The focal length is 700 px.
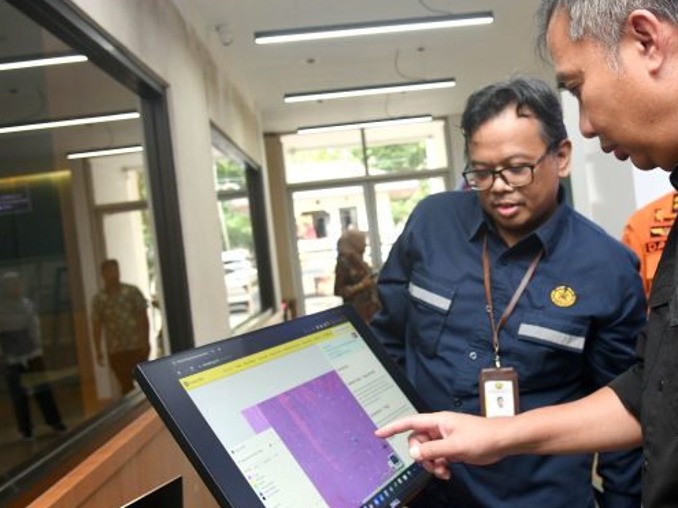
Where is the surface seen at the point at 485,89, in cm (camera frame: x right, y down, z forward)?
(31, -35, 146)

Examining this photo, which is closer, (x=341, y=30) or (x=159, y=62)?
(x=159, y=62)

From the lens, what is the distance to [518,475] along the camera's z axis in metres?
1.31

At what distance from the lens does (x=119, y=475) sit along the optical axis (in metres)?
2.43

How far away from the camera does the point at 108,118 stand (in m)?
3.70

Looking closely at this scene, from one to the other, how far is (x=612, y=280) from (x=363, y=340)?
0.52m

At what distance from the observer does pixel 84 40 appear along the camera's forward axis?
273cm

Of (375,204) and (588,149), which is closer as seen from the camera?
(588,149)

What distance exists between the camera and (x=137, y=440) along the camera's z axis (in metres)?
2.65

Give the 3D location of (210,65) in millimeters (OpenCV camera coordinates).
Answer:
(-1011, -1490, 5519)

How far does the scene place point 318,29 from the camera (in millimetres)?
4721

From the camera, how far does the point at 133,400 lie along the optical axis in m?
2.97

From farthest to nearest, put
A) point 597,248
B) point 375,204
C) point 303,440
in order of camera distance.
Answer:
1. point 375,204
2. point 597,248
3. point 303,440

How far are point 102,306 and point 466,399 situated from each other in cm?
270

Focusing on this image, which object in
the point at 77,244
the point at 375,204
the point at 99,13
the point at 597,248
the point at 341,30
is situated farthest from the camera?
the point at 375,204

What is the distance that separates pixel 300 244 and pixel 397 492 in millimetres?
9746

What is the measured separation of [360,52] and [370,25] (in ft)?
7.24

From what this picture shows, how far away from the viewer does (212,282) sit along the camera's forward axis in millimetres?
4399

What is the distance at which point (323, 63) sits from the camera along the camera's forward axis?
278 inches

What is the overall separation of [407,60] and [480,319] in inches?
253

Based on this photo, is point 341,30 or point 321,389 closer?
point 321,389

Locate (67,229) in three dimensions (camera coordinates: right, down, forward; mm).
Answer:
(-1250, -115, 3281)

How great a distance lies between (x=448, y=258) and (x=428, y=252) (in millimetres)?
54
